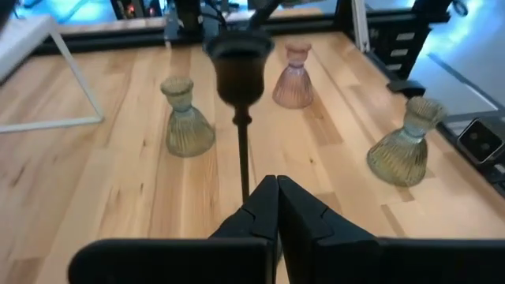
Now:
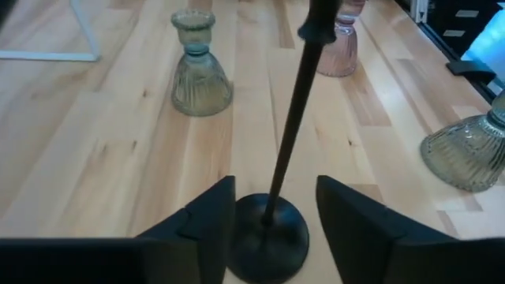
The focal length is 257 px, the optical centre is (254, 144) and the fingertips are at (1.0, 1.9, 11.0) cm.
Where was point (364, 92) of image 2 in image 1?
[321, 118]
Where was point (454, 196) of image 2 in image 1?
[393, 191]
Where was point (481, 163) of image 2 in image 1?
[411, 164]
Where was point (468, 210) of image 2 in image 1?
[403, 201]
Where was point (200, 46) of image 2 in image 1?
[185, 104]
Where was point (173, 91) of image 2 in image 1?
[167, 139]
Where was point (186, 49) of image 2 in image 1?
[174, 107]
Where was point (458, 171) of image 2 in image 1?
[398, 173]
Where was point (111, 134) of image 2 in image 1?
[122, 181]
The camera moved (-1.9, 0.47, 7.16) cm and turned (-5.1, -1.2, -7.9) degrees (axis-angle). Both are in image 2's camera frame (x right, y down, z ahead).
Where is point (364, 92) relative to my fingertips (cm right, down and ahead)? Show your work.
In image 1: (321, 118)
Lens distortion: small
With the camera's turn undone = (321, 118) rotated by (5.1, 1.2, 7.9) degrees = (332, 105)
Shift in x = 332 - 364 = -32 px
Pixels from centre = 332 - 254 = 78 px
Depth = (focal length * move right - pixels from centre * move ahead) / shift = (257 * (-1.9) - 78 * 7.16) / (-32) = (-488.3 - 558.48) / (-32) = -1046.78 / (-32) = 32.7 cm
Right of the camera: about 14.2 cm
Down from the camera: about -6.7 cm
From the fingertips = (right, down, depth) - fingertips = (14.2, -6.7, 32.7) - (1.0, 1.9, 11.0) = (13.2, -8.6, 21.7) cm
Between the fingers? no
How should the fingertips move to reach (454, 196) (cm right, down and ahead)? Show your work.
In image 1: (393, 191)
Lens distortion: small
With the camera's turn undone = (393, 191) rotated by (5.1, 1.2, 7.9) degrees = (392, 187)
Shift in x = 392 - 454 = -62 px
Pixels from centre = 392 - 254 = 138 px
Depth = (focal length * move right - pixels from centre * move ahead) / shift = (257 * (-1.9) - 138 * 7.16) / (-62) = (-488.3 - 988.08) / (-62) = -1476.38 / (-62) = 23.8 cm
Right of the camera: about 18.8 cm
Down from the camera: about 4.8 cm
From the fingertips = (right, down, depth) - fingertips = (18.8, 4.8, 23.8) - (1.0, 1.9, 11.0) = (17.8, 2.9, 12.8) cm
Between the fingers? no
